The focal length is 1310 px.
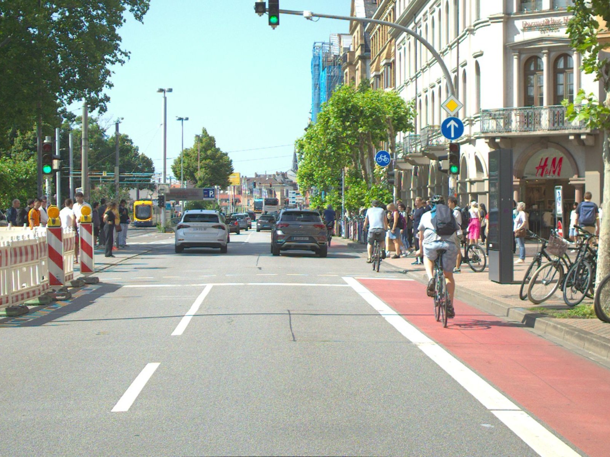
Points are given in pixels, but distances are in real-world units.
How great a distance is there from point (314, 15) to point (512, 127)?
2199 cm

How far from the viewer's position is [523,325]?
57.2 feet

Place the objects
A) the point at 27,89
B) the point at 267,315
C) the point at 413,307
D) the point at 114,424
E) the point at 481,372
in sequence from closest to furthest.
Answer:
the point at 114,424 → the point at 481,372 → the point at 267,315 → the point at 413,307 → the point at 27,89

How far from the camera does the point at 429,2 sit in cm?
7179

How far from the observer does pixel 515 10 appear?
52.9m

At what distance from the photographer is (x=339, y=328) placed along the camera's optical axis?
54.3ft

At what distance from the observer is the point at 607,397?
10.9 meters

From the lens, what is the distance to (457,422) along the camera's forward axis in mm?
9330

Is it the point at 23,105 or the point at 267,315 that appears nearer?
the point at 267,315

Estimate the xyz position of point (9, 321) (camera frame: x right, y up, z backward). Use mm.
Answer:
(-4140, -1295, -18230)

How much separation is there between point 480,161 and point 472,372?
45.4 metres

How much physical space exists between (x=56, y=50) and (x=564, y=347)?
33.1 m

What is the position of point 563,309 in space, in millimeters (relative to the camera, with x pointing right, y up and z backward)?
(3726, -1156, -18890)

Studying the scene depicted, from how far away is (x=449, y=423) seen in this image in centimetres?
935

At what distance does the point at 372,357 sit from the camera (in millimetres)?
13392

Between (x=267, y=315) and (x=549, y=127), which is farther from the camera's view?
(x=549, y=127)

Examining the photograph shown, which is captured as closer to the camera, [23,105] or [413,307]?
[413,307]

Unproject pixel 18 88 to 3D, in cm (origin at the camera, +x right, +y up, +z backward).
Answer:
(-993, 481, -4510)

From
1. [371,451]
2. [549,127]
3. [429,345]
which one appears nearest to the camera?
[371,451]

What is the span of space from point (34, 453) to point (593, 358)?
7.42 meters

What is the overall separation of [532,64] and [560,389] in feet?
141

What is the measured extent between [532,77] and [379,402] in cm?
4417

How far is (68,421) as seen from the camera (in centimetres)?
936
